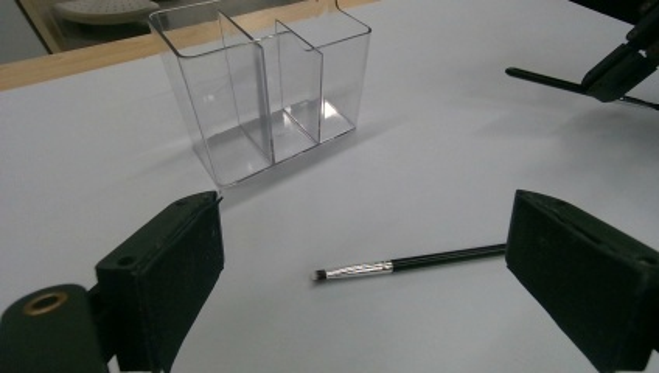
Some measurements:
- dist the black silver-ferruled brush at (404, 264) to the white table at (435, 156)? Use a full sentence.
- The distance separating the black silver-ferruled brush at (404, 264) and the white table at (435, 156) is roughly 0.109 metres.
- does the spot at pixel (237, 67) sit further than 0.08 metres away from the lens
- yes
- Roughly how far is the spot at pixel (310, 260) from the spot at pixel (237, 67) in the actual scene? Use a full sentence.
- Measured point to point, the spot at pixel (310, 260) and the spot at pixel (237, 67) are 0.120 metres apart.
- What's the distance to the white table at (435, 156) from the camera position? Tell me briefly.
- The depth of the white table at (435, 156) is 0.276 metres.
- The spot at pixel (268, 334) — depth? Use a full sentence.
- Along the camera's viewing axis, the spot at pixel (268, 334) is 0.179 metres out.
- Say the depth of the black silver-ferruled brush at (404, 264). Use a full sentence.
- From where the picture was taken, the black silver-ferruled brush at (404, 264) is about 0.205 metres away.
